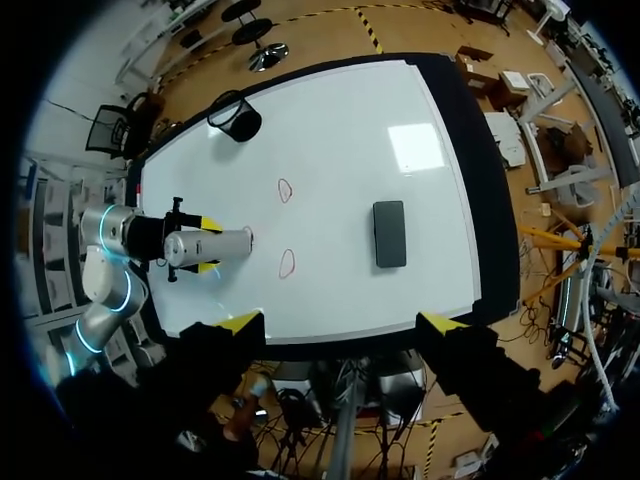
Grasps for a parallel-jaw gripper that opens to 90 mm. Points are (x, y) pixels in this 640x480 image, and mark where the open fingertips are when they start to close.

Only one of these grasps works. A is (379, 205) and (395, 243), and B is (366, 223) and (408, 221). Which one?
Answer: B

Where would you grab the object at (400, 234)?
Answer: [[368, 235], [407, 233]]

